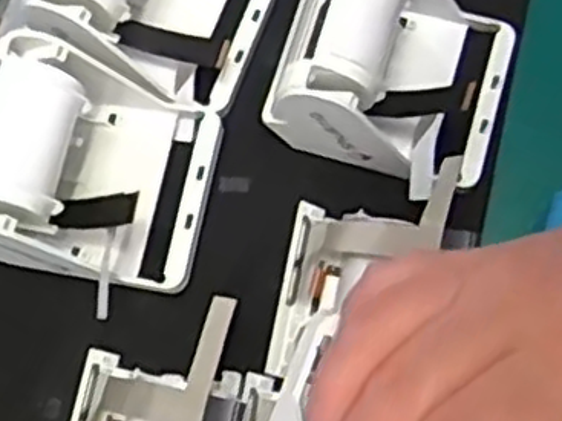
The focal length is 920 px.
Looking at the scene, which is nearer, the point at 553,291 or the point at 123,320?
the point at 553,291

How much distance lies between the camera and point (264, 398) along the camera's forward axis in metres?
0.405

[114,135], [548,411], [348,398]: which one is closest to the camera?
[548,411]

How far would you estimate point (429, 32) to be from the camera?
1.534 ft

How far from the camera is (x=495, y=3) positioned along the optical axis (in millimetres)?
460

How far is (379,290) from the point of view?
0.262m

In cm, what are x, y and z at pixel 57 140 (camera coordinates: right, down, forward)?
(-10.1, -3.2, 41.0)

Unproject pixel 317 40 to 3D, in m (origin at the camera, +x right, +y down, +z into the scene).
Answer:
(0.016, -0.072, 0.387)

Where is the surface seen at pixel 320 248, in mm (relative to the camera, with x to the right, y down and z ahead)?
(18, 17, 412)

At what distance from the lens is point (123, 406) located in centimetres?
38.0

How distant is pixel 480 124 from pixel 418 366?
0.756ft

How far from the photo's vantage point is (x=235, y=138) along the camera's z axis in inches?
18.23

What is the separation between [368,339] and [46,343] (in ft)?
0.741

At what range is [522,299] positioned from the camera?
0.786 ft

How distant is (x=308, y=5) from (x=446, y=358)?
25.7cm

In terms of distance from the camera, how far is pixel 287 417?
275 millimetres

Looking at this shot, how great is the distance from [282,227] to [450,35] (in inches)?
5.29

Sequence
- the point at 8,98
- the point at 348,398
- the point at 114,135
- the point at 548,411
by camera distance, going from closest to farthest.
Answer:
the point at 548,411
the point at 348,398
the point at 8,98
the point at 114,135

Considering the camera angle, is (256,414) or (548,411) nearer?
(548,411)

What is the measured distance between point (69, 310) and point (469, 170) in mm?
200

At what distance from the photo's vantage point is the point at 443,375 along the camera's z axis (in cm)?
23.3

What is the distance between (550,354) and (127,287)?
242mm

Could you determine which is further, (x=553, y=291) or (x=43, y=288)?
(x=43, y=288)
